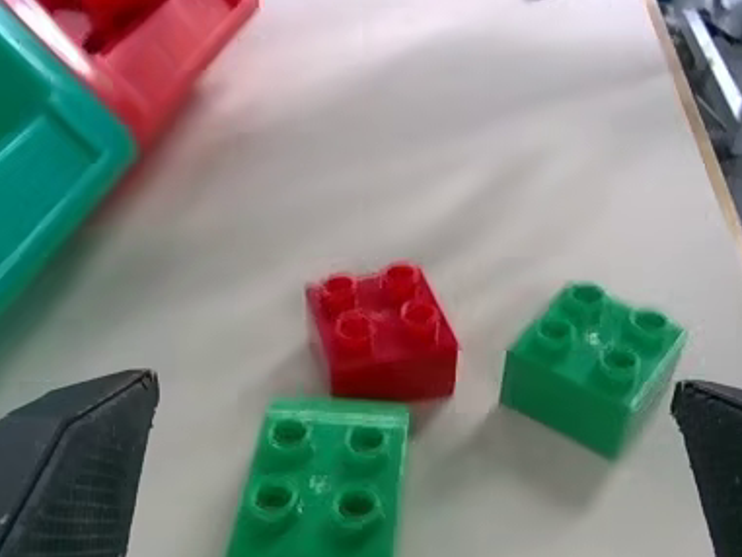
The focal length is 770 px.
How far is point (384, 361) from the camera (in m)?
0.182
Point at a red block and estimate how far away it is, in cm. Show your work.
Position in the image: (382, 335)
Edges: (315, 345), (448, 327)
Size in the image = √((448 − 315)² + (345 − 327)²) = 134 px
Actual size ≈ 3.3 cm
Distance from the camera = focal length × actual size / size in the image = 770 × 3.3 / 134 = 19.0 cm
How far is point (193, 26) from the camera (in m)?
0.282
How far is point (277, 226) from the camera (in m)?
0.253
